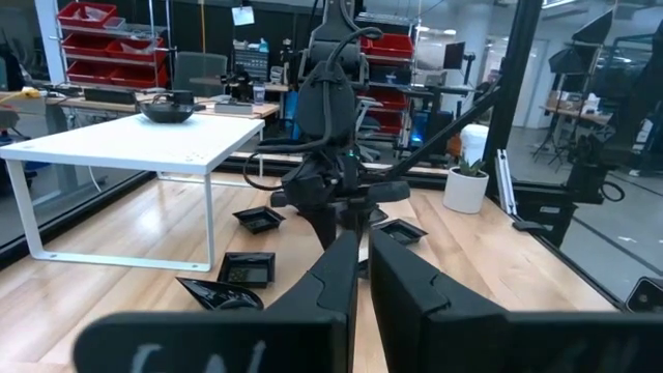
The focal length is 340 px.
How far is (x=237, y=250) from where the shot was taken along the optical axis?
0.461 m

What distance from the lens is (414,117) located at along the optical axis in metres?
3.366

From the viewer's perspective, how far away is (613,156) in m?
0.704

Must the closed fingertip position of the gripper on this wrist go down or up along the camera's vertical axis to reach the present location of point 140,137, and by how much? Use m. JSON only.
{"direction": "up", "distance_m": 0.088}

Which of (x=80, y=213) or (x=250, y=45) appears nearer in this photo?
(x=80, y=213)

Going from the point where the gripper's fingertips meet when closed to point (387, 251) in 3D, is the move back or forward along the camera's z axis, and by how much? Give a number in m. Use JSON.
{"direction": "back", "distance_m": 0.021}

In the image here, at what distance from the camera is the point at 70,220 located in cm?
47.0

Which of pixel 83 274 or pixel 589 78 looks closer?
pixel 83 274

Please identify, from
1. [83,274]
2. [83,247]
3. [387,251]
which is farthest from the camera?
[83,247]

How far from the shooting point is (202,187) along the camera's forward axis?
2.166 feet

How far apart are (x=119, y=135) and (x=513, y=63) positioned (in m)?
0.725

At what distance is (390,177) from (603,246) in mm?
2142

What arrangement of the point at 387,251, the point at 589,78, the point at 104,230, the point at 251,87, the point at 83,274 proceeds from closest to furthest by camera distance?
the point at 387,251 < the point at 83,274 < the point at 104,230 < the point at 251,87 < the point at 589,78

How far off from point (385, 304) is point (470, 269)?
42.5 cm

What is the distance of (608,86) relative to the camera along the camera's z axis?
9.487ft

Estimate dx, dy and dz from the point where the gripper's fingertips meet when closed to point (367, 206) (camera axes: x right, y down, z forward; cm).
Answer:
(2.7, 0.0, 27.4)

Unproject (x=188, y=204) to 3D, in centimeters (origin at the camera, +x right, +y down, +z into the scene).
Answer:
(-25.3, 2.5, 57.8)

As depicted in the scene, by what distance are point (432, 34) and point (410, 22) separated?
0.836 feet

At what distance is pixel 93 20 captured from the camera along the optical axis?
2936 millimetres

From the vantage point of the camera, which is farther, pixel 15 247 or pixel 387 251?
pixel 15 247

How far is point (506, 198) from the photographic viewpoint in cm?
69.7

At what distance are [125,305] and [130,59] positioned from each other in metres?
3.520

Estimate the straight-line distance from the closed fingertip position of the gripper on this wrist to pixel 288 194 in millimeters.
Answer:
276

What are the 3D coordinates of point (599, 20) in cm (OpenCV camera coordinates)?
(249.9, -160.4, 313.1)

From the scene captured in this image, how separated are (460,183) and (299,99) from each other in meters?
0.432

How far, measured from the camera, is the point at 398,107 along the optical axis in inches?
130.89

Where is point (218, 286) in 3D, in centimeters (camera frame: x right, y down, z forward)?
(-11.9, 9.8, 34.1)
